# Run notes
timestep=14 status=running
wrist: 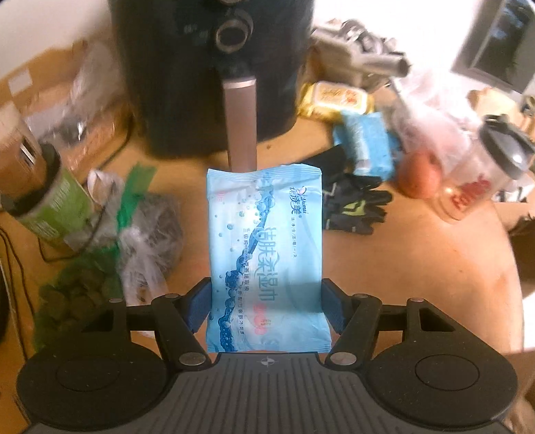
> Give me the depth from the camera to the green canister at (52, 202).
Somewhere near 198 millimeters.
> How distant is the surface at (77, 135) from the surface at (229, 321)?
About 410 millimeters.
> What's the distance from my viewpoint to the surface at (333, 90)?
Around 394 millimeters.
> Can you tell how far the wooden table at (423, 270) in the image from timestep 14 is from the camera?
It's about 290 millimeters away.
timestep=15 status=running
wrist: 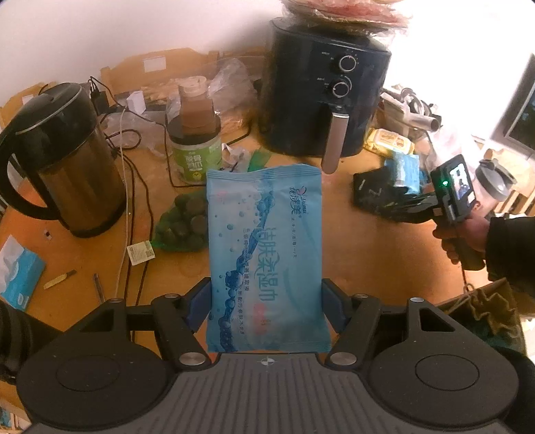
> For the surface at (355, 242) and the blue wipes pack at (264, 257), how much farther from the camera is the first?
The gap is 290 millimeters.
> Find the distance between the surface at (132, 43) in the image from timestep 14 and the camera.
182 millimeters.
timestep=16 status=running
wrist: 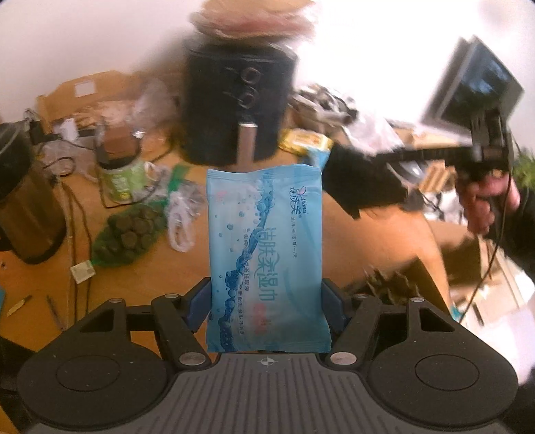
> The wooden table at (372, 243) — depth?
The depth is 513 millimeters.
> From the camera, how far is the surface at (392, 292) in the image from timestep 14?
Estimated at 273 millimeters.
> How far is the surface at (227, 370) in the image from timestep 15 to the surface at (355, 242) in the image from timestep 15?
402 millimeters or so.
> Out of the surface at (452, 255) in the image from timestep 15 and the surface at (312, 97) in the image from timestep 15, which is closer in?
The surface at (452, 255) in the image from timestep 15, I think.
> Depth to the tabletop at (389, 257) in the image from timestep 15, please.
It's about 411 millimeters away.
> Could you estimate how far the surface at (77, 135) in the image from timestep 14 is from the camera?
The surface at (77, 135) in the image from timestep 14 sits about 328 millimeters away.
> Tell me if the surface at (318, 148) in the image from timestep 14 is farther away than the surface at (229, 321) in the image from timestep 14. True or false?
True.
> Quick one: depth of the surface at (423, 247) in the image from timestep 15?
The depth is 430 millimeters.
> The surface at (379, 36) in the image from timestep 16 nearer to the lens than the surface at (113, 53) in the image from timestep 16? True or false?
False.
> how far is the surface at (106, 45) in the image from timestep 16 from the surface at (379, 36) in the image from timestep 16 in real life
Around 929 millimeters, point to point.
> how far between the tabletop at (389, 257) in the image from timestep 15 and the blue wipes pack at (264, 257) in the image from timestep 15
Somewhere around 356 millimeters.
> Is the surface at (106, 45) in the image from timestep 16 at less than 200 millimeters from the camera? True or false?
False.
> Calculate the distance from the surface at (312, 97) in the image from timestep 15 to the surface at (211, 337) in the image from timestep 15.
I'd say 416 millimeters.
